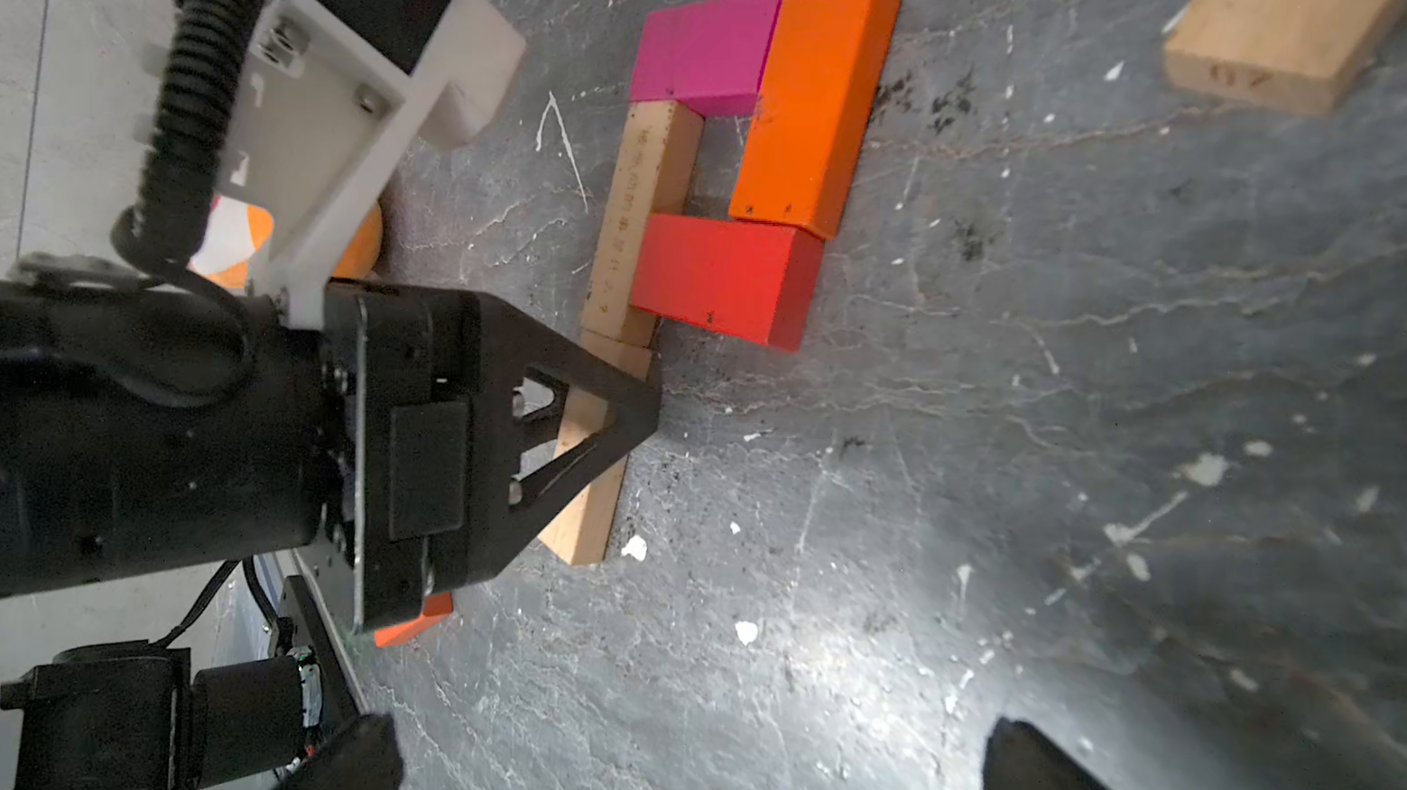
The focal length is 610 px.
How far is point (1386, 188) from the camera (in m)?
0.098
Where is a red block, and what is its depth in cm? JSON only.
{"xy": [723, 273], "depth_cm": 17.8}
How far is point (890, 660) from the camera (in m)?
0.149
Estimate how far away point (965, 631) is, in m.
0.137
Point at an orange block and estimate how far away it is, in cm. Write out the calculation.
Position in the image: (837, 10)
Endpoints: (762, 80), (871, 108)
Span in the image = sqrt((871 - 762)**2 + (108 - 80)**2) = 113 px
True span ~ 3.2 cm
Distance from the camera = focal length * true span / span in the image = 610 * 3.2 / 113 = 17.3 cm
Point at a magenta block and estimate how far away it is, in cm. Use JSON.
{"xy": [705, 44], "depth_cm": 19.2}
